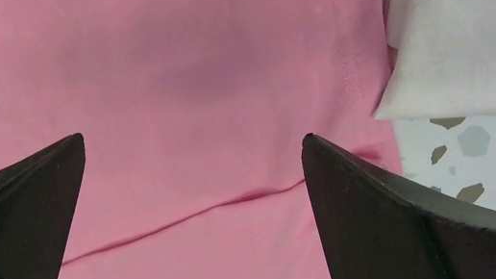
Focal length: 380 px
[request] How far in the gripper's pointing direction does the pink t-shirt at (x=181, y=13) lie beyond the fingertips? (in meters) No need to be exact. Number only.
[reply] 0.07
